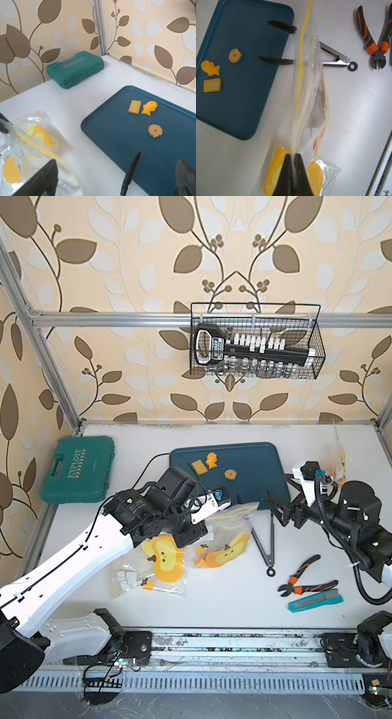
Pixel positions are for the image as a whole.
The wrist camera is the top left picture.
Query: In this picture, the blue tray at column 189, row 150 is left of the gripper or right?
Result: right
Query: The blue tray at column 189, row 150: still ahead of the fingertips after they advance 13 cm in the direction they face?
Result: yes
